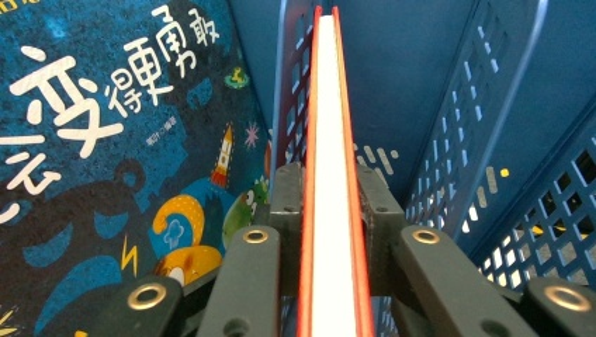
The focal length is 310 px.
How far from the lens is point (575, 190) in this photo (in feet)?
0.593

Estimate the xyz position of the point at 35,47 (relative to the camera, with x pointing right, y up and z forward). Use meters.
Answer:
(-0.086, 0.040, 0.100)

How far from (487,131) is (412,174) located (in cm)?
14.1

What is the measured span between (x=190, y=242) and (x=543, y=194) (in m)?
0.238

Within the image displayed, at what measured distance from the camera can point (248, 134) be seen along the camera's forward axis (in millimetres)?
233

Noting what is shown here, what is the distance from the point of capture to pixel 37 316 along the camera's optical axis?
10.9cm

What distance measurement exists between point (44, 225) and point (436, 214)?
0.579ft

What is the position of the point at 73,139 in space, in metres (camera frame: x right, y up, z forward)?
(-0.084, 0.011, 0.114)

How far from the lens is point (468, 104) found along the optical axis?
14.6 centimetres

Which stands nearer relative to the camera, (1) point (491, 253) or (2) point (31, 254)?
(2) point (31, 254)

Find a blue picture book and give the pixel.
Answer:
(106,141)

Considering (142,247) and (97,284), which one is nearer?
(97,284)

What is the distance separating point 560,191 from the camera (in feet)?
0.640

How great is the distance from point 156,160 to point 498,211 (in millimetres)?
265

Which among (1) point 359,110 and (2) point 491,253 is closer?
(1) point 359,110

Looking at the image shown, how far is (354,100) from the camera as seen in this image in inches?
8.69

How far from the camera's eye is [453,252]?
0.210 feet

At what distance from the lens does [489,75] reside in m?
0.125
